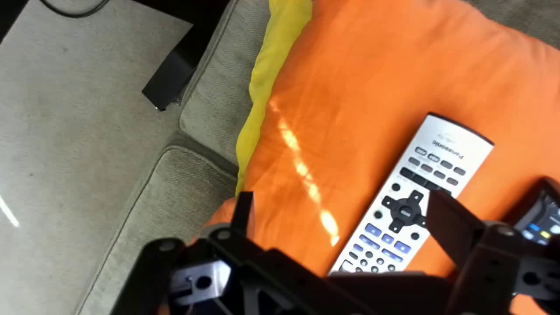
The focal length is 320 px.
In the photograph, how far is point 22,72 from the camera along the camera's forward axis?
1042 mm

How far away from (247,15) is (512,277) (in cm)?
47.8

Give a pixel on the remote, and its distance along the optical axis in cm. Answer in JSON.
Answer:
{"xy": [396, 236], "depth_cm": 26.8}

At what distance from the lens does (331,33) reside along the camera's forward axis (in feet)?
0.900

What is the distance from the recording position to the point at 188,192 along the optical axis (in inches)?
21.06

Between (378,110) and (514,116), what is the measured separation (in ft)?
0.342

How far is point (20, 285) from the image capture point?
4.173ft

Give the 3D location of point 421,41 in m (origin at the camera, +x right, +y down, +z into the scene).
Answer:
(0.113, -0.096, 0.261)

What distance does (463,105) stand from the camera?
0.838 feet

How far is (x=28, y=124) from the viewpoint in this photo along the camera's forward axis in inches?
42.72

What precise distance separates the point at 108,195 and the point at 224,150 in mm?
775

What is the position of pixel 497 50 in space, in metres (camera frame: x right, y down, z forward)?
(0.171, -0.087, 0.256)

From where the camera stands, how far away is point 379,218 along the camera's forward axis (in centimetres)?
27.0

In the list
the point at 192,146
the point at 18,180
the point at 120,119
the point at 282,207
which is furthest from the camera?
the point at 18,180

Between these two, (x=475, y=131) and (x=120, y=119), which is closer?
(x=475, y=131)

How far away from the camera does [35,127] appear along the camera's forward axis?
1.084 meters

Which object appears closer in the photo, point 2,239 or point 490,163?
point 490,163

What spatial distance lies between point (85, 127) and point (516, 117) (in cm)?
115.3
